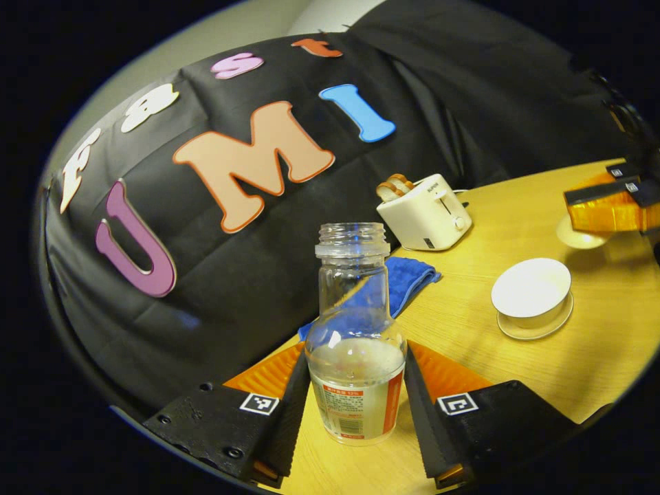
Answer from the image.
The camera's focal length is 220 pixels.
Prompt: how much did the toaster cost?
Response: i can't tell the toaster's price from a photo.

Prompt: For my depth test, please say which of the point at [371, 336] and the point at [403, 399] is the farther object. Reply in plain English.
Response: Given the point at [371, 336] and the point at [403, 399], the farther one from the lens is the point at [403, 399].

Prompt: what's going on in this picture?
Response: a gripper with black and orange fingers is around a clear bottle over a wooden table with a toaster, a blue cloth and a white dish, in front of a black cloth with colourful letters on it.

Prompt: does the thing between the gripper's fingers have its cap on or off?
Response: cap off, open at the top

